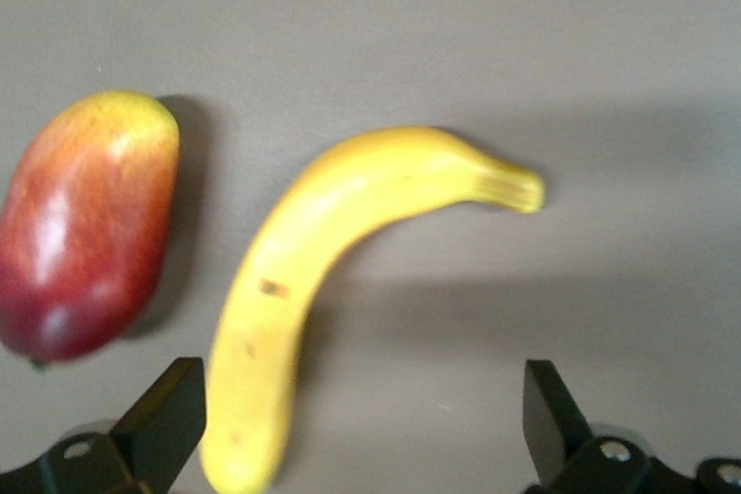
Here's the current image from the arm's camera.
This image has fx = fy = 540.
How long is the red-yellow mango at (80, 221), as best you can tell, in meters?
0.111
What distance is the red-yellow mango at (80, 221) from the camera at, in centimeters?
20.5
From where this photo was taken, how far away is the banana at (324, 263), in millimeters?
212
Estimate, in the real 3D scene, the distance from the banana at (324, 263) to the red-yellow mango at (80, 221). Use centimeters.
9.4
